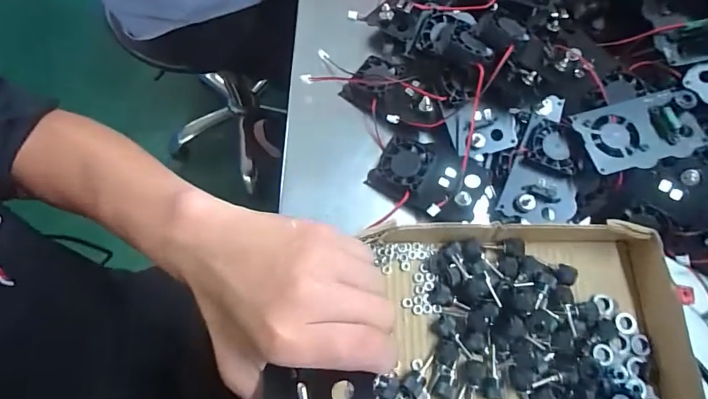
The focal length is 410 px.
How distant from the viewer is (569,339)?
0.936ft

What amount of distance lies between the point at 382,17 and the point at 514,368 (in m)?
0.31

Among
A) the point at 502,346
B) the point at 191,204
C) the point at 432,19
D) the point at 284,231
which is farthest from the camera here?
the point at 432,19

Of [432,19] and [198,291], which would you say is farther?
[432,19]

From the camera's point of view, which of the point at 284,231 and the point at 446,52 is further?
the point at 446,52

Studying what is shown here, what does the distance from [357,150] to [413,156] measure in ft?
0.18

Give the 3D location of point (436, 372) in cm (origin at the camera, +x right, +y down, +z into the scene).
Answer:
(5.9, 12.1, 29.0)

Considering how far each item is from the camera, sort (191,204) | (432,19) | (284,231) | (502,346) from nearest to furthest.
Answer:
(284,231)
(191,204)
(502,346)
(432,19)

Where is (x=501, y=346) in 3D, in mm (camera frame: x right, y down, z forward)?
(107, 106, 294)

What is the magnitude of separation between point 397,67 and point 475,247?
172 mm

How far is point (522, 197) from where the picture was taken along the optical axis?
0.32 m

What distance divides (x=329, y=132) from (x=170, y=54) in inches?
18.28

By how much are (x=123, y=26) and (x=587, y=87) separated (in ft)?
2.04

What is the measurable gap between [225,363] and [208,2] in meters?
0.54

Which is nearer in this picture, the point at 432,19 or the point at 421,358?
the point at 421,358

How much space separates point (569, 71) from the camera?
346 millimetres

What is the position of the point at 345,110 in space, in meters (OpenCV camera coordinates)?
(-0.007, -0.083, 0.378)

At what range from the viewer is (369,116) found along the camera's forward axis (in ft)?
1.21

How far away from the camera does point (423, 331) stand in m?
0.31

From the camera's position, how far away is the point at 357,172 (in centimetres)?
35.5

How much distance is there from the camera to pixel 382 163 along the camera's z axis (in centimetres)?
34.1

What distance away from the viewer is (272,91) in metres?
1.11

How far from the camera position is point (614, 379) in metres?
0.28
